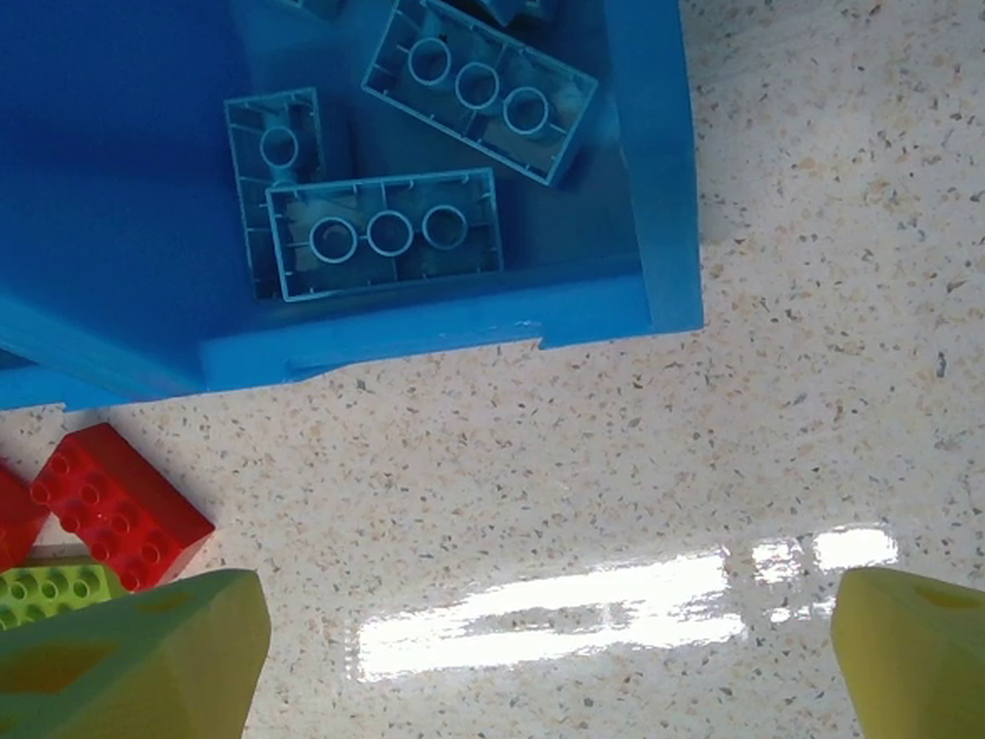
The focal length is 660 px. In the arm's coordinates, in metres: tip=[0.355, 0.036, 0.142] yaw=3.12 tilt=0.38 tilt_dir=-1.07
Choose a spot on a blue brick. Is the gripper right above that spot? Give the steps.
Blue brick: pixel (463, 77)
Spot straight below the gripper: (621, 408)
Offset right in the picture ≈ -0.044 m
Offset up in the picture ≈ 0.101 m
Picture right, in the arm's axes = (cos(yaw), sin(yaw)) = (cos(3.12), sin(3.12)) = (-1.000, 0.022)
Picture up, in the arm's axes = (-sin(yaw), cos(yaw)) = (-0.022, -1.000)
Move = offset right × picture right + offset up × picture up = -0.044 × (-1.000, 0.022) + 0.101 × (-0.022, -1.000) = (0.042, -0.102) m
Target = tip + move = (0.355, 0.036) + (0.042, -0.102) = (0.397, -0.066) m
Length of the move = √(0.042² + (-0.102)²) = 0.110 m
Lined up (within 0.02 m)? 0.110 ≥ 0.02, so no
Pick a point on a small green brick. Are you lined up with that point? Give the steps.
Small green brick: pixel (46, 589)
Spot straight below the gripper: (621, 408)
Offset right in the picture ≈ -0.239 m
Offset up in the picture ≈ -0.085 m
Picture right, in the arm's axes = (cos(yaw), sin(yaw)) = (cos(3.12), sin(3.12)) = (-1.000, 0.022)
Picture up, in the arm's axes = (-sin(yaw), cos(yaw)) = (-0.022, -1.000)
Move = offset right × picture right + offset up × picture up = -0.239 × (-1.000, 0.022) + (-0.085) × (-0.022, -1.000) = (0.241, 0.080) m
Target = tip + move = (0.355, 0.036) + (0.241, 0.080) = (0.596, 0.116) m
Length of the move = √(0.241² + 0.080²) = 0.254 m
Lined up (within 0.02 m)? 0.254 ≥ 0.02, so no
